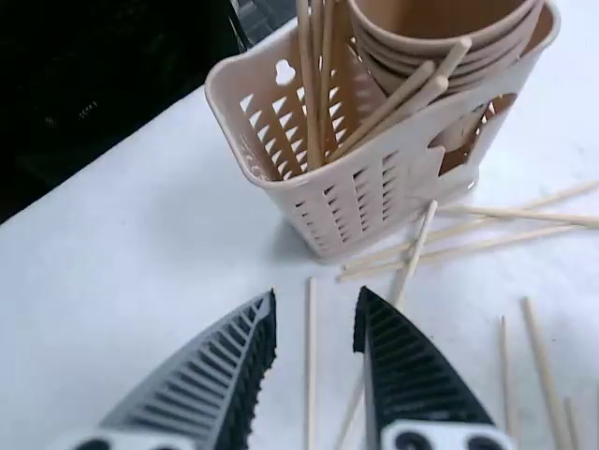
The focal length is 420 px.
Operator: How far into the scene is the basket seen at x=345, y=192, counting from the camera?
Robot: The basket seen at x=345, y=192 sits about 22.0 centimeters away.
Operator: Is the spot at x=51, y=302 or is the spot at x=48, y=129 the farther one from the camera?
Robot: The spot at x=48, y=129 is the more distant one.
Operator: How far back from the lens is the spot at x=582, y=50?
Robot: Roughly 34.0 centimeters.
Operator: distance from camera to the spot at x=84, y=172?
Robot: Somewhere near 40.3 centimeters.
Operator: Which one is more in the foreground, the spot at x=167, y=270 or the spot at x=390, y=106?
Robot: The spot at x=390, y=106, by the look of it.
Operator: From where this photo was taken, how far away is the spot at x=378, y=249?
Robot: The camera is 32.1 centimeters from the spot at x=378, y=249.
